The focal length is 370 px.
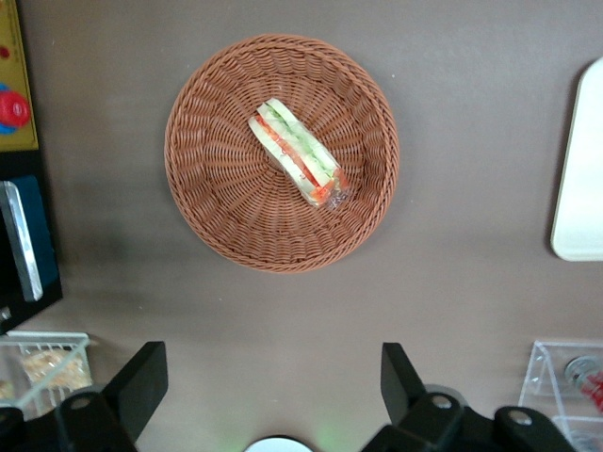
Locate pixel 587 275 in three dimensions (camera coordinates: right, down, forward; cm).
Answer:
(41.4, 6.5, 53.1)

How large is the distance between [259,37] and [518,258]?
0.46 metres

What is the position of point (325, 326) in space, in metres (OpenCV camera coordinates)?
(0.034, 0.152, 0.582)

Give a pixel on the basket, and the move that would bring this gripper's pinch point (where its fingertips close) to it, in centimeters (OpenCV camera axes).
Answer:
(206,197), offset (-12.3, -9.9, 34.2)

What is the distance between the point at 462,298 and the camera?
21.78 inches

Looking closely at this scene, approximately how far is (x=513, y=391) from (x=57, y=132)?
0.81 metres

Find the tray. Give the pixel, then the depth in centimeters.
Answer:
(578, 169), 47.9 centimeters

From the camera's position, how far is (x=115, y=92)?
49.2cm

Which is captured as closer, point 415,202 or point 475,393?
point 415,202

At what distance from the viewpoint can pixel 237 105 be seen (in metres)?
0.48

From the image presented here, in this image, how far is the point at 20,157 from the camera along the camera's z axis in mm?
477

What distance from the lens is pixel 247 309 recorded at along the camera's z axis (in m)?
0.58

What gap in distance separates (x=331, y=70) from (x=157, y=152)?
264mm

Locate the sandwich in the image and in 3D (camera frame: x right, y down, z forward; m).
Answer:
(297, 155), at (-0.008, -0.083, 0.404)

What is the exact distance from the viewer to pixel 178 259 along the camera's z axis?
562 mm

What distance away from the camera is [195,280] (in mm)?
571

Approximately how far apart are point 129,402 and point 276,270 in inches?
14.92

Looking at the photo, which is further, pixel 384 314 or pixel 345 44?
pixel 384 314

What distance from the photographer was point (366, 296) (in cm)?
56.2
